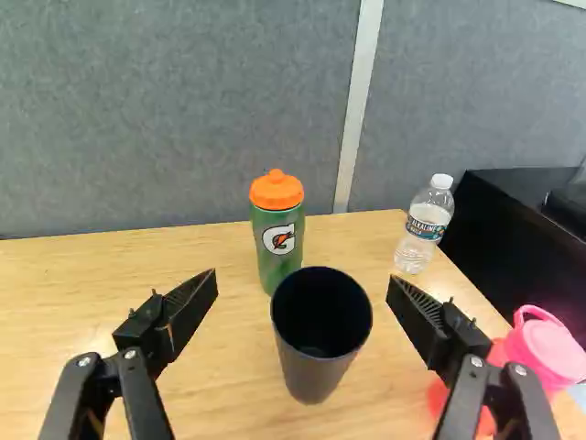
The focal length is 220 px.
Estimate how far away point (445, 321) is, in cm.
12.0
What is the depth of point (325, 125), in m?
0.48
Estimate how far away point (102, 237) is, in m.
0.50
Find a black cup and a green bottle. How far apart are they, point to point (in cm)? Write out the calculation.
Black cup: pixel (320, 307), depth: about 25.9 cm
Green bottle: pixel (277, 217), depth: about 27.7 cm
Difference in the image plane: about 11.9 cm
Depth difference = 27.7 - 25.9 = 1.8 cm
Distance = sqrt(difference in the image plane^2 + depth difference^2) = sqrt(11.9^2 + 1.8^2) = 12.0 cm
